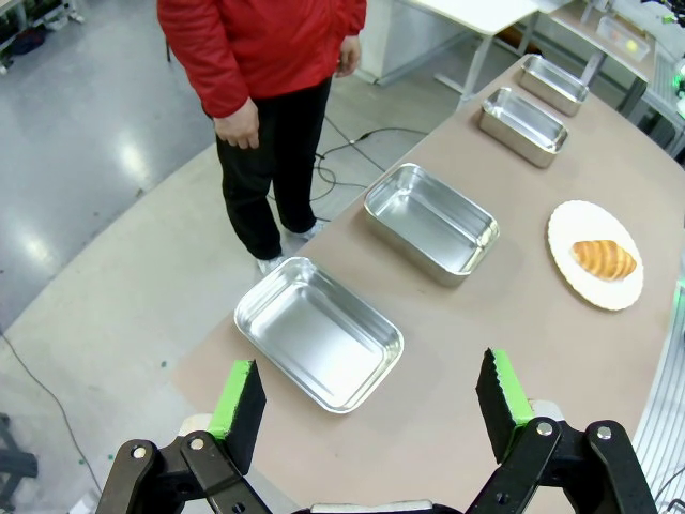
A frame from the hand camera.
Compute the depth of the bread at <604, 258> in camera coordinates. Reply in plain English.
About 1.8 feet from the camera.
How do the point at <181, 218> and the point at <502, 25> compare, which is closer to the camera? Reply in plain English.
Should be the point at <502, 25>.
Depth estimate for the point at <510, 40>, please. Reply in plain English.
About 9.0 feet.
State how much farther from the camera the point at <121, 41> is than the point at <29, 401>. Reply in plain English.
4.1 feet more distance.
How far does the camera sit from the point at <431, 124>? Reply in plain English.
6.7 feet or so.
